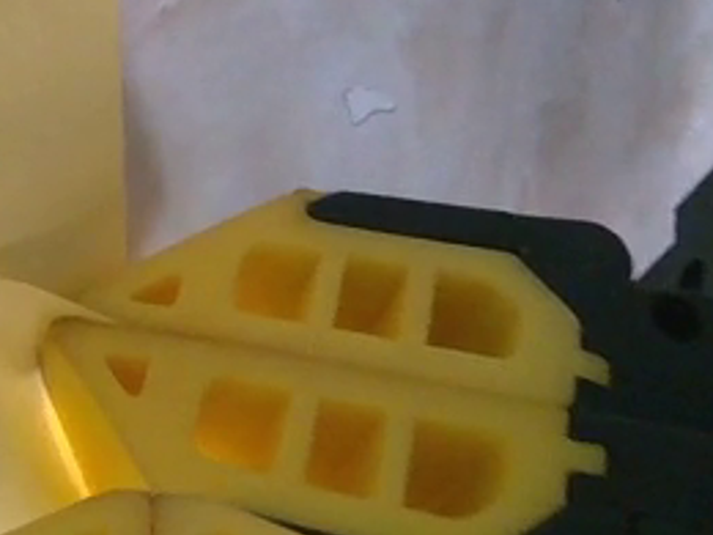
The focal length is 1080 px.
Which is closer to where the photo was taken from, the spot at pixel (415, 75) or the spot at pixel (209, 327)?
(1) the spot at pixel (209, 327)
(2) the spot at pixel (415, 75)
(1) the spot at pixel (209, 327)
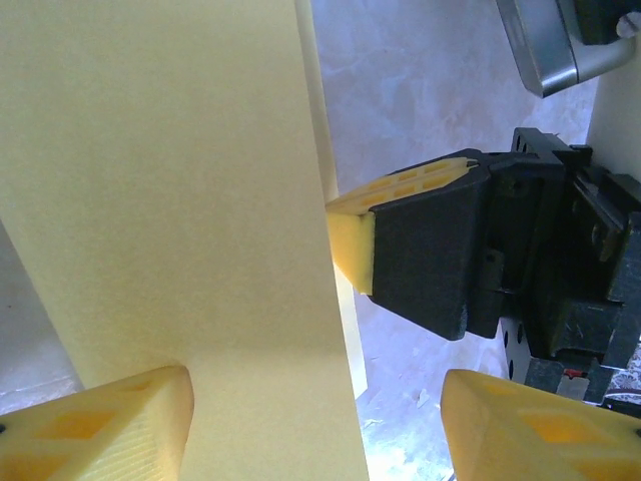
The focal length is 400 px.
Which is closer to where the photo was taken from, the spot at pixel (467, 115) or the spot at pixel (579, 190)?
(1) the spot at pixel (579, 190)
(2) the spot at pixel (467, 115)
(1) the spot at pixel (579, 190)
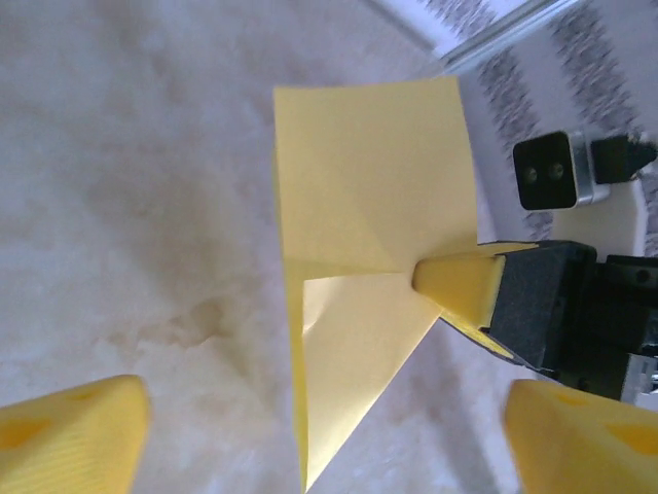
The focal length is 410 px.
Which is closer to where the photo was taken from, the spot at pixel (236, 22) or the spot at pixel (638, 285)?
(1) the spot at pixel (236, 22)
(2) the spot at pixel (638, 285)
(2) the spot at pixel (638, 285)
